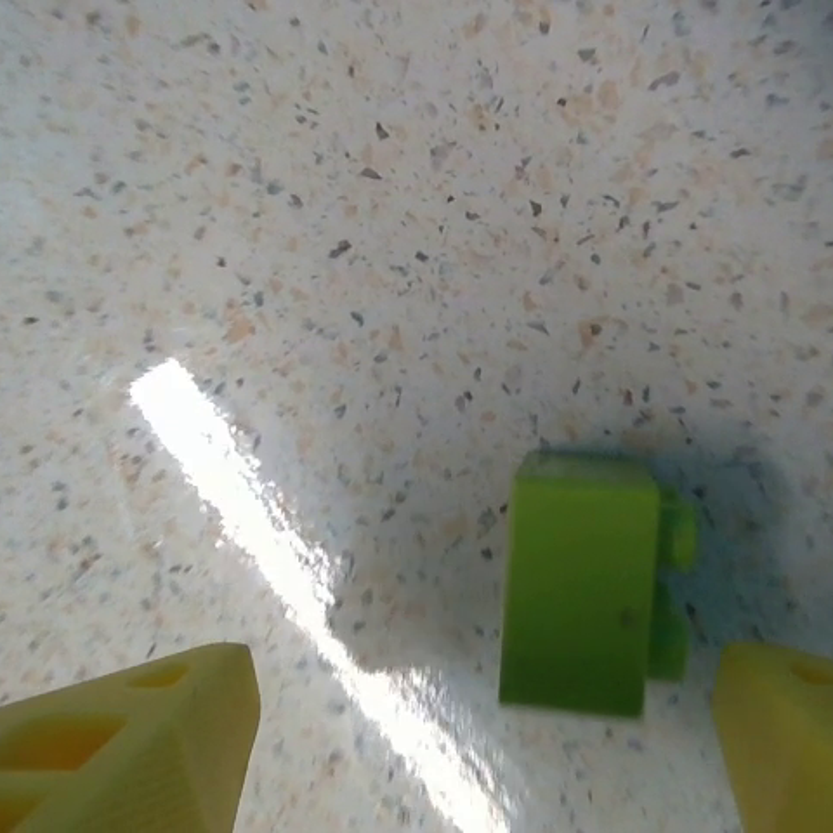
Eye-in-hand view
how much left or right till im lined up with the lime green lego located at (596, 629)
Estimate: 15 millimeters right.
